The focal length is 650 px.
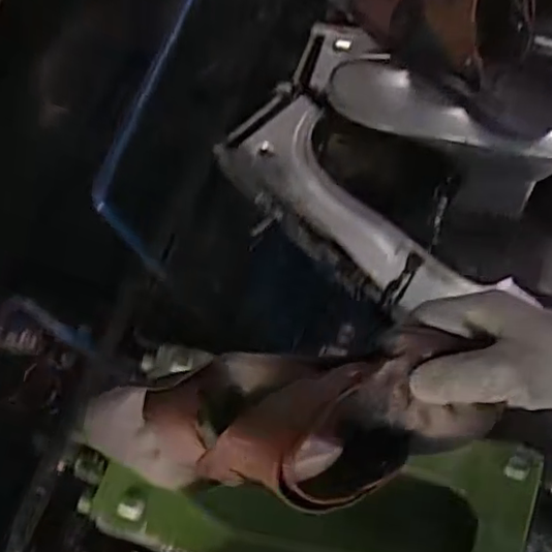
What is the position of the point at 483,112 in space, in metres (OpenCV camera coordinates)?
(0.205, -0.154, 0.674)

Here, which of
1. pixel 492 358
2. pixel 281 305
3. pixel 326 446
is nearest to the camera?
pixel 492 358

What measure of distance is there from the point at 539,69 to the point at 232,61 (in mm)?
982

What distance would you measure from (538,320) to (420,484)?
0.193 m

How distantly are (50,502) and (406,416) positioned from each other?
0.434 meters

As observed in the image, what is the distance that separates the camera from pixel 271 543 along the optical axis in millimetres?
507

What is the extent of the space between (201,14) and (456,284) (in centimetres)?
102.1

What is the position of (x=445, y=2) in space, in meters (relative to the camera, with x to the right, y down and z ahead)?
(0.161, -0.247, 0.669)

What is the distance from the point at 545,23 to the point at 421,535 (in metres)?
0.500

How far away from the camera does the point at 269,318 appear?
2.755 ft

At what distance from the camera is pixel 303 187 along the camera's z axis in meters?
0.651

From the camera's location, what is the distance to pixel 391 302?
1.980ft

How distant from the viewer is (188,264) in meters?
0.827

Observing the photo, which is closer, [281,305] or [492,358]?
[492,358]

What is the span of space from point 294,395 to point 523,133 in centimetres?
40.7

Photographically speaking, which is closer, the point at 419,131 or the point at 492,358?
the point at 492,358

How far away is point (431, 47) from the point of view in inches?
26.79

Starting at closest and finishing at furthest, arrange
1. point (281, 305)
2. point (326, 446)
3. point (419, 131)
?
point (326, 446), point (419, 131), point (281, 305)

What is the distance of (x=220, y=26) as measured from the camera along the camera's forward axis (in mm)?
1458

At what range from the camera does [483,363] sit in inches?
14.96

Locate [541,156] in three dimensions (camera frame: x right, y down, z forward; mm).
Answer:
(259, -111, 658)

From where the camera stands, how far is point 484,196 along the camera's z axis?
0.775 meters

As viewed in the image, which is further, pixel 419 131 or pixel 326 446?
pixel 419 131
